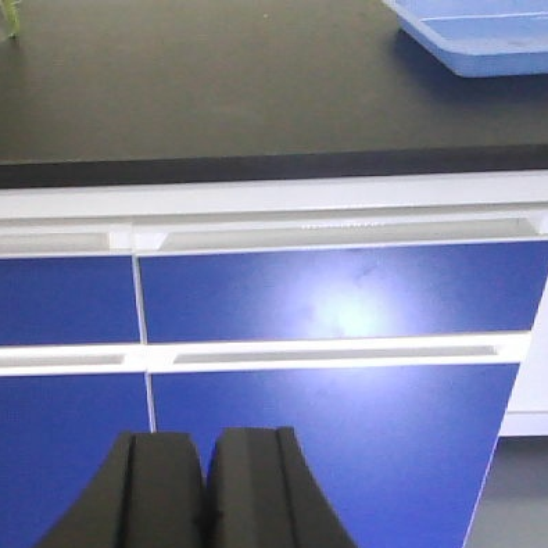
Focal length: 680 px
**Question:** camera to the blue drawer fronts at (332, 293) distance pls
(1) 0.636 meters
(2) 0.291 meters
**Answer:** (1) 0.636 meters

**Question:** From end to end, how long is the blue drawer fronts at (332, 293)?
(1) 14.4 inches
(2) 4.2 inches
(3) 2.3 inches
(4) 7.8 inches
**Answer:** (1) 14.4 inches

